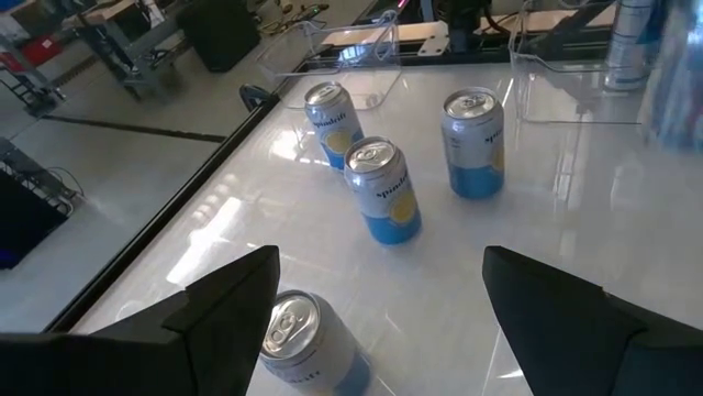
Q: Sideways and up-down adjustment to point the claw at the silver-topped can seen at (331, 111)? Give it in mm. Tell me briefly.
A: 42 millimetres left and 5 millimetres up.
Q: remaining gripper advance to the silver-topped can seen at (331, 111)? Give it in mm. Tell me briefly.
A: Approx. 389 millimetres.
